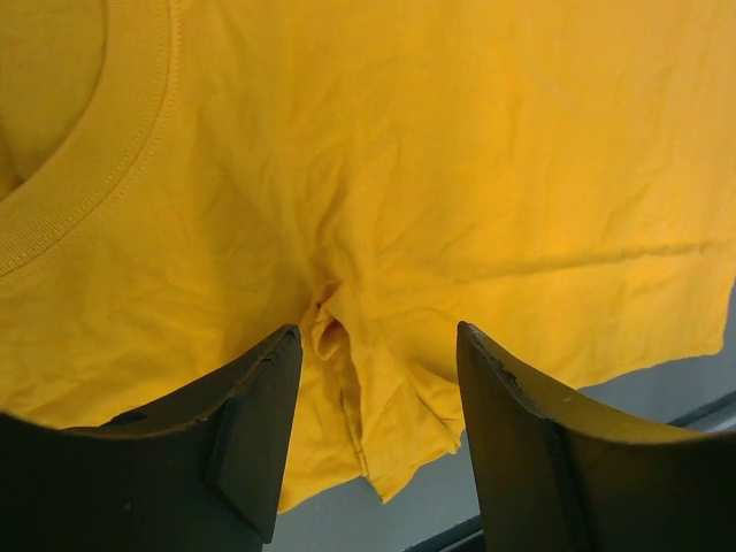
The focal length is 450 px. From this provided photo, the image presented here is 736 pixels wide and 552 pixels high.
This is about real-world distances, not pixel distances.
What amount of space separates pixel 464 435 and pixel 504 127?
19.4 centimetres

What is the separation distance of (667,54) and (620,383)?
0.27 m

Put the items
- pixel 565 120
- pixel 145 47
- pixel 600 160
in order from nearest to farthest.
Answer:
pixel 145 47 < pixel 565 120 < pixel 600 160

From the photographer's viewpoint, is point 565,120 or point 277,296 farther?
point 565,120

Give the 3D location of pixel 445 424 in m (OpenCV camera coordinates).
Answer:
(0.040, 0.082, 0.249)

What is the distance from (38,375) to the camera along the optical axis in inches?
6.17

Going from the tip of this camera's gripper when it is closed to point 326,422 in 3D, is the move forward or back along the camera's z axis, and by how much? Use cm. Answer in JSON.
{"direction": "forward", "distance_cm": 5.4}

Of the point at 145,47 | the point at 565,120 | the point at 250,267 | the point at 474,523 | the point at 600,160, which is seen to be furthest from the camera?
the point at 474,523

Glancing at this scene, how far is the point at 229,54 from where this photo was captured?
0.523ft

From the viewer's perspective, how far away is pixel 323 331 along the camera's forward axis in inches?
7.32

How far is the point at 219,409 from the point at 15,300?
0.12 meters

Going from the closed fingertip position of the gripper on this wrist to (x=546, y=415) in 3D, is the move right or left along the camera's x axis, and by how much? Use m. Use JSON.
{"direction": "right", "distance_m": 0.028}

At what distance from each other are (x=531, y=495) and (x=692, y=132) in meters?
0.40

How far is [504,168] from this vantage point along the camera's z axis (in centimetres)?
25.8

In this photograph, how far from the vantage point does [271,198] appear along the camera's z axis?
0.607ft

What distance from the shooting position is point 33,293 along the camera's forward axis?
15.0 cm

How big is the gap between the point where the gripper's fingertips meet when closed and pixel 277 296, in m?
0.07

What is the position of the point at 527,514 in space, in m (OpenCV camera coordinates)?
(0.027, 0.041, 0.077)

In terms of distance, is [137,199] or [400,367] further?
[400,367]

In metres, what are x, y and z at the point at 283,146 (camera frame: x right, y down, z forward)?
(-0.036, -0.052, 0.180)

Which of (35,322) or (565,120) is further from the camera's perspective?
(565,120)

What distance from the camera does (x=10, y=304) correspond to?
14.7cm

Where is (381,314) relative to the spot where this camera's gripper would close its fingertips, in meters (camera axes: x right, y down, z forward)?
(0.003, 0.000, 0.083)

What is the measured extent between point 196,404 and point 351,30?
0.547 ft

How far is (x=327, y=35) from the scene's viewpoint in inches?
7.12

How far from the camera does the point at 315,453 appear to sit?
0.20m

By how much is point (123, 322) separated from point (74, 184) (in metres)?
0.05
